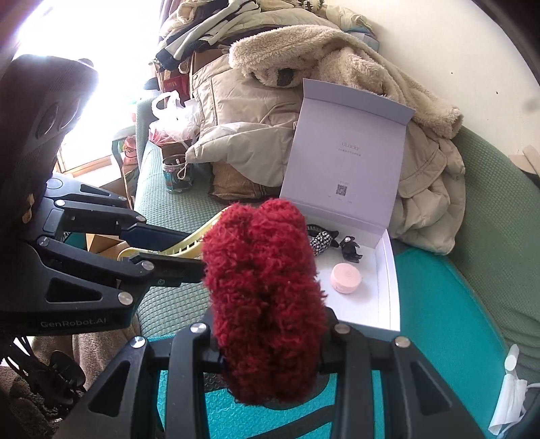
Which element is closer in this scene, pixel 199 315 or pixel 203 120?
pixel 199 315

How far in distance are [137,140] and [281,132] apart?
868mm

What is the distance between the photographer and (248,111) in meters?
0.40

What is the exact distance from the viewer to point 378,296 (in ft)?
0.99

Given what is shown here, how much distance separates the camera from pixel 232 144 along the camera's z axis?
36.0cm

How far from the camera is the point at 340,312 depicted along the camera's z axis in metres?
0.28

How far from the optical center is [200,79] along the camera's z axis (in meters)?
0.43

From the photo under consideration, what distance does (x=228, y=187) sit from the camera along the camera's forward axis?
47.1 centimetres

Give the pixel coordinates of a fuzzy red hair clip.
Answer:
(267, 297)

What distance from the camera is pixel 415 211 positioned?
1.190 feet

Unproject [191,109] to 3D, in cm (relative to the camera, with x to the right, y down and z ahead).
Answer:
(-21.2, -34.5, 47.3)

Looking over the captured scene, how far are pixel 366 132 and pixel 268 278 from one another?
0.40m

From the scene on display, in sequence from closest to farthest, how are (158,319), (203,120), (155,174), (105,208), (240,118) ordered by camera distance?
(105,208), (158,319), (240,118), (203,120), (155,174)

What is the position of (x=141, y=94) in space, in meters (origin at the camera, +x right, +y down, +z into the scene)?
(-0.828, -0.908, 0.940)

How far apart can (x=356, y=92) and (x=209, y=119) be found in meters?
0.34

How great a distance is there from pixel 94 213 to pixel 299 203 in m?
0.34

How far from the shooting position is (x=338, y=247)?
0.38 m

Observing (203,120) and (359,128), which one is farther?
(203,120)
